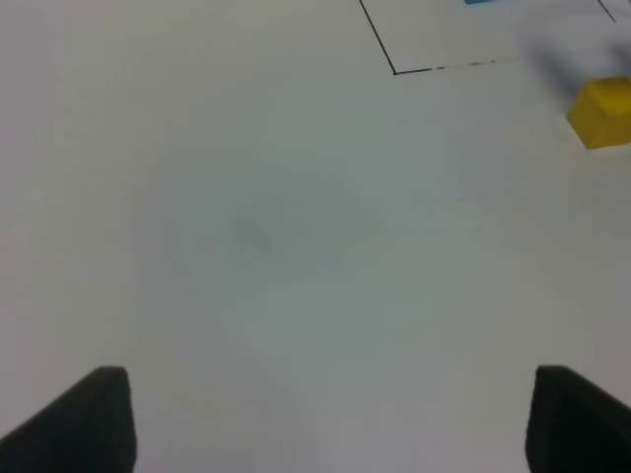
Let me know the depth of point (119, 295). (Unit: inches)
About 14.9 inches

Camera-wise, point (523, 28) or point (545, 140), which is closer?
Point (545, 140)

Tell me how far it is between point (119, 295) and point (521, 96). (Unit: inches)
About 13.3 inches

